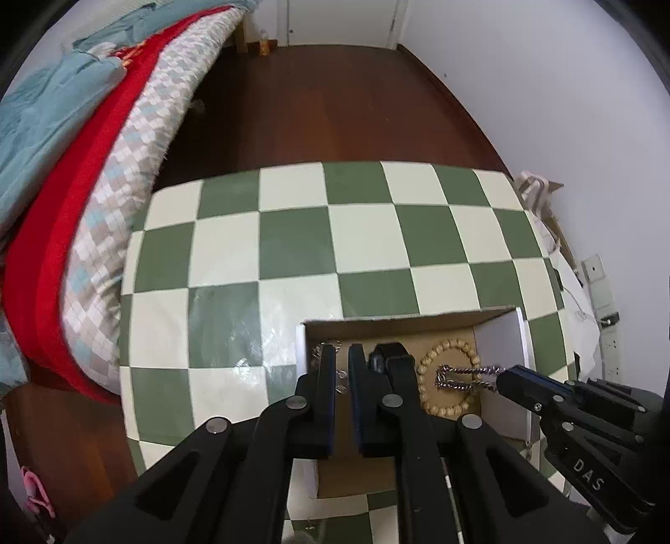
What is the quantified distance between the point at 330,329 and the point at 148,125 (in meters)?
0.500

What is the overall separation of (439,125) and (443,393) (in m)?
1.317

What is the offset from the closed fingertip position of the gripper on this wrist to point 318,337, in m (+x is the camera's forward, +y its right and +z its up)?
(0.079, -0.015, -0.010)

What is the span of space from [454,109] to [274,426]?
5.370ft

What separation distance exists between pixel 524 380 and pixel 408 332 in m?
0.115

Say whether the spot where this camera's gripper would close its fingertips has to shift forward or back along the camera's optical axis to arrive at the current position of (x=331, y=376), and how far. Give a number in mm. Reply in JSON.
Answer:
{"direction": "back", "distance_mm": 37}

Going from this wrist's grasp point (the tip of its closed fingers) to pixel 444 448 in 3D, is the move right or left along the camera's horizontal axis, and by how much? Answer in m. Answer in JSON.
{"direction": "right", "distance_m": 0.032}

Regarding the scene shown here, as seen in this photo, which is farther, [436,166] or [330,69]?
[330,69]

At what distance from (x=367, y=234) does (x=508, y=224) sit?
0.216 meters

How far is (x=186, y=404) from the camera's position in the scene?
0.639ft

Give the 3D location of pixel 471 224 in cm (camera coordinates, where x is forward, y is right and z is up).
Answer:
(29.1, 17.1, 7.7)

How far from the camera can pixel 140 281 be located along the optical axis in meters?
0.227

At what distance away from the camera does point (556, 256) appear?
0.615 meters

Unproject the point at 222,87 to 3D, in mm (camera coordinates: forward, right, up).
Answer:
(1050, -662, 1137)

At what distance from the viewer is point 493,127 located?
35.12 inches

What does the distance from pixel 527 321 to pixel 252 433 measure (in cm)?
32.6

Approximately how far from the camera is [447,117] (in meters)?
1.106

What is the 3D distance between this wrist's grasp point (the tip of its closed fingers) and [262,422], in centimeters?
7.0

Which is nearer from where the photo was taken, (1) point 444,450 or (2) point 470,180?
(1) point 444,450

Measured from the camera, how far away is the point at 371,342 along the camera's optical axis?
23.1 centimetres

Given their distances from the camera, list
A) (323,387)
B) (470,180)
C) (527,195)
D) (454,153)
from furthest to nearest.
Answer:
(454,153) → (527,195) → (470,180) → (323,387)

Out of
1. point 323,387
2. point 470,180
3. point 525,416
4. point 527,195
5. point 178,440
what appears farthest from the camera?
point 527,195

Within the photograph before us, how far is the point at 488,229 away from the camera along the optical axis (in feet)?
0.960

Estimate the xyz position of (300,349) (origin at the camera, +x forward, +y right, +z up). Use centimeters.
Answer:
(15.5, -2.3, -4.1)

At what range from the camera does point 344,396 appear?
0.719 feet

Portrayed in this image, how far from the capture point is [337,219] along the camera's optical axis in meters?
0.272

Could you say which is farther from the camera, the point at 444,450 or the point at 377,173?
the point at 377,173
